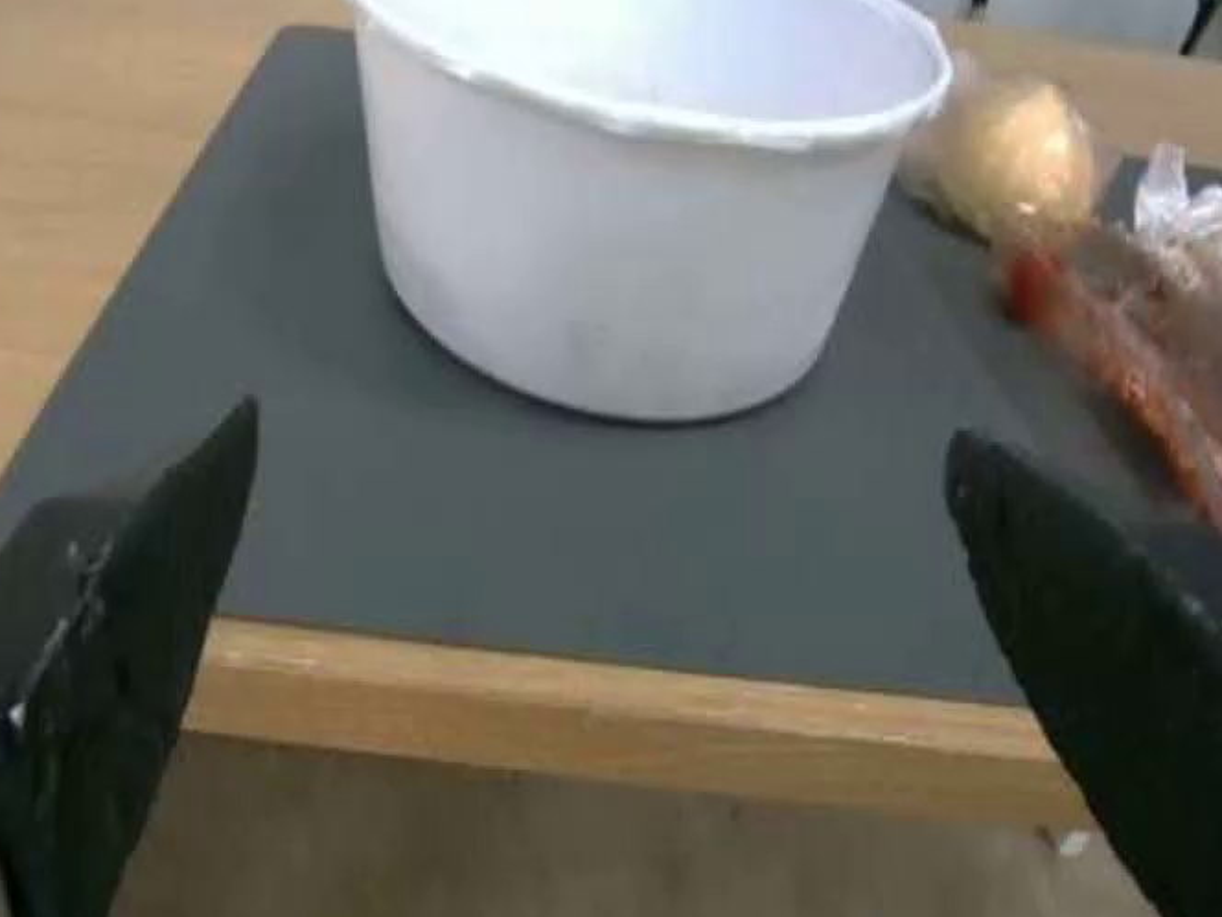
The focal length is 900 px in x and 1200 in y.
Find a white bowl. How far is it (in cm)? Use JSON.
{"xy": [613, 183], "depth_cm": 26.8}
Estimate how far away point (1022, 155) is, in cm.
44.1
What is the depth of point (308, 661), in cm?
23.5
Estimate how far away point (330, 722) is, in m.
0.241
